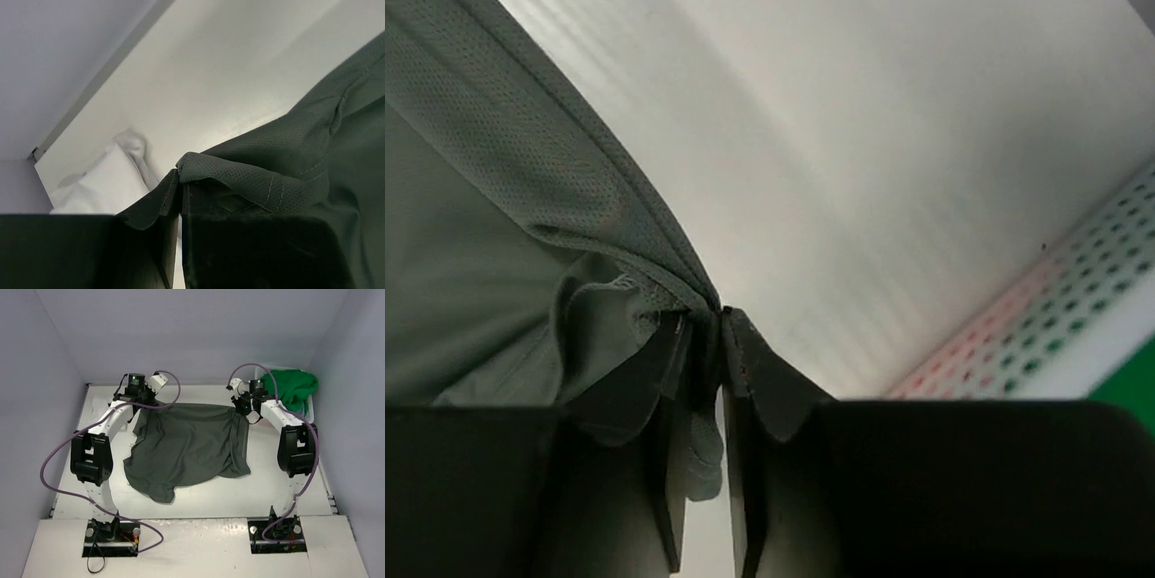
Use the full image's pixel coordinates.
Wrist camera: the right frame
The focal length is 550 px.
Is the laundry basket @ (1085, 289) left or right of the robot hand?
right
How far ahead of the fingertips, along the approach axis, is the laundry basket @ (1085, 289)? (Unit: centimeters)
2.3
